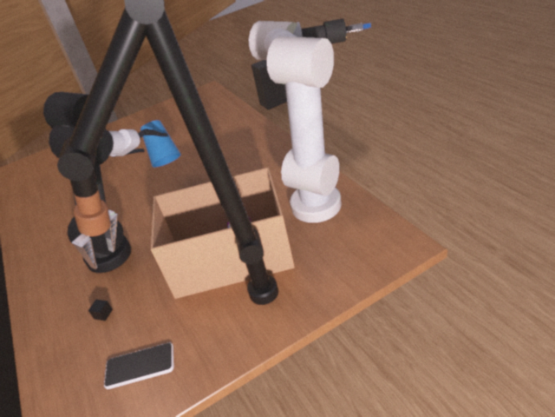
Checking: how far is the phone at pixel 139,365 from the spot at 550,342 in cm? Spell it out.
one hundred forty-eight centimetres
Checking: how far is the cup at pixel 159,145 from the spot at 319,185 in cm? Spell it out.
forty-nine centimetres
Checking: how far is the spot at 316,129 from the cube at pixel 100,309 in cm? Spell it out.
sixty-seven centimetres
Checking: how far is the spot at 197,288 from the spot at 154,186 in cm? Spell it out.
fifty-two centimetres
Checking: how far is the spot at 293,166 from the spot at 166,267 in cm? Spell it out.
forty centimetres
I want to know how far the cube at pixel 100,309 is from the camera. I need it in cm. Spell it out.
one hundred eleven centimetres
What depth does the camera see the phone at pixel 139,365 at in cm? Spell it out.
one hundred centimetres
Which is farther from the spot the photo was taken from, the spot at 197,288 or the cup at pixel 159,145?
the cup at pixel 159,145
